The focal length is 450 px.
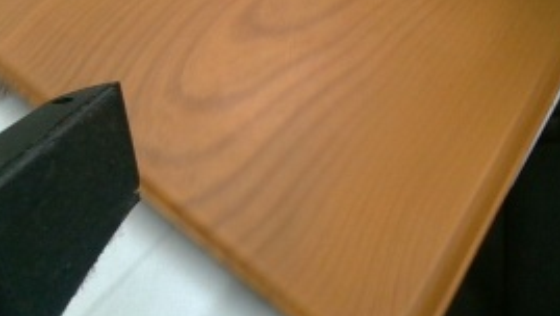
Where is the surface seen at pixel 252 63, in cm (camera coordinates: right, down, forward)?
(-1.3, -4.6, 22.1)

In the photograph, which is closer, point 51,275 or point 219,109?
point 51,275

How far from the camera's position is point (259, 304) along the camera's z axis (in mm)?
178

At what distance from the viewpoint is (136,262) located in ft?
0.590

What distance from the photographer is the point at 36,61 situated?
0.206m

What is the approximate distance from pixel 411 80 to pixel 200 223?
5.06 inches

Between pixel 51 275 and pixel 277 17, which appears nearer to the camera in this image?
pixel 51 275

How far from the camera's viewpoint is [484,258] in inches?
9.65

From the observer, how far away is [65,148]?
0.073 metres

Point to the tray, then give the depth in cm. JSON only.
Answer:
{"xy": [302, 100], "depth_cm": 21.6}

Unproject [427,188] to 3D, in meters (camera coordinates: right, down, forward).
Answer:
(0.069, 0.014, 0.206)

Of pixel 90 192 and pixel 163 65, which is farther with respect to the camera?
pixel 163 65

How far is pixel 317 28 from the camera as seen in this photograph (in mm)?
236

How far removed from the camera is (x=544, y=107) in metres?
0.231

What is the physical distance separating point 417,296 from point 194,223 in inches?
3.76

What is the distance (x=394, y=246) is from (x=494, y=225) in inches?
3.60

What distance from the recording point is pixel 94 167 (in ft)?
0.264

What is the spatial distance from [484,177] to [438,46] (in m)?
0.079
